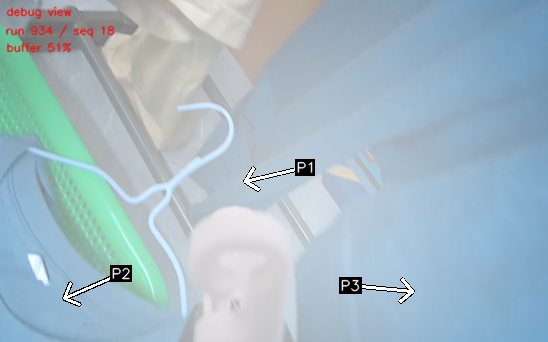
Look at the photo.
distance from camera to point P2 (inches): 8.6
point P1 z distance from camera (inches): 10.7
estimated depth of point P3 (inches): 4.3
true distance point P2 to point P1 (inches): 5.8
